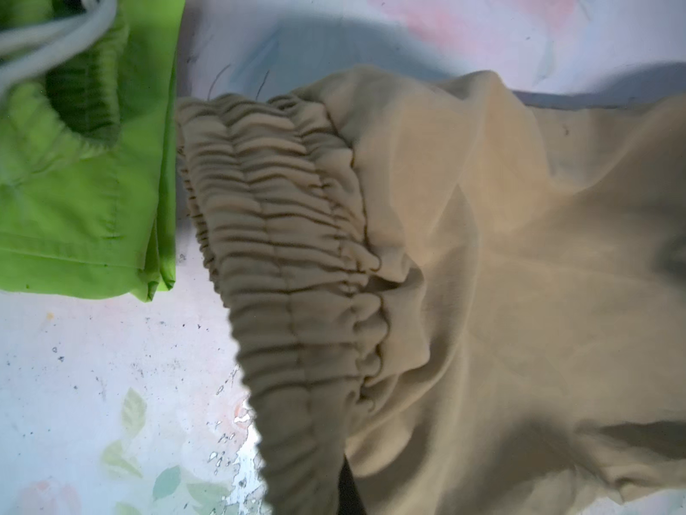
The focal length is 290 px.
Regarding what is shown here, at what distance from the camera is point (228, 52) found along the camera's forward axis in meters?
0.175

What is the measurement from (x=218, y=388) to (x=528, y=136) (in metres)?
0.254

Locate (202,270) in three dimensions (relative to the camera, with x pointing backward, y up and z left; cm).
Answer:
(-18.0, -0.8, 9.2)

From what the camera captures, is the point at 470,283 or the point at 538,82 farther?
the point at 538,82

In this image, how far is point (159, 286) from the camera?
15.5 cm

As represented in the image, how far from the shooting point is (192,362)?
18.2cm

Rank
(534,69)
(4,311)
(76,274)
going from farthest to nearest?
(534,69), (4,311), (76,274)

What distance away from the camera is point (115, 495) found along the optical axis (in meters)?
0.175

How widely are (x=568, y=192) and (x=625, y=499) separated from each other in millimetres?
228

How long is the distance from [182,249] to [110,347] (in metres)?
0.075

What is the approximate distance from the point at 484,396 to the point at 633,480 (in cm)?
14.0

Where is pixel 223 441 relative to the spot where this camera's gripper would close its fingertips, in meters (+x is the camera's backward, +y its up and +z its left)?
(-0.100, -0.066, 0.076)

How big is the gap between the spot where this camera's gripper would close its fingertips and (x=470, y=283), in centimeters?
13.0

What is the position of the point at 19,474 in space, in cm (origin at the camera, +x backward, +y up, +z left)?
(-16.0, -13.2, 21.2)

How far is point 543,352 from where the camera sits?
0.237 m

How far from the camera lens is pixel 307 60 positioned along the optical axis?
0.612 ft

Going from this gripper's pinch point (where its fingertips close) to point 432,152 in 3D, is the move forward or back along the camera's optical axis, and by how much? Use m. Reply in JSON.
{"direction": "forward", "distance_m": 0.046}

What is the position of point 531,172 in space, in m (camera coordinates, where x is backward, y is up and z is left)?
(-0.205, 0.051, -0.122)

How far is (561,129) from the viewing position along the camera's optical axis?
224 millimetres

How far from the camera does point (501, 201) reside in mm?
204

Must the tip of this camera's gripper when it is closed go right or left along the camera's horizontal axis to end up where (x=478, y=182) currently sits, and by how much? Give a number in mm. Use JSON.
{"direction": "right", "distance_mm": 93}

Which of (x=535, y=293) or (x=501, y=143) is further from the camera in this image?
(x=535, y=293)

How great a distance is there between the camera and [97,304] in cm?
16.6

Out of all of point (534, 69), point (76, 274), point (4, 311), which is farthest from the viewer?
point (534, 69)

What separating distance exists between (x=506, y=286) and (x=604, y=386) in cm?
12.8

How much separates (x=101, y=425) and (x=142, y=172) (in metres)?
0.159
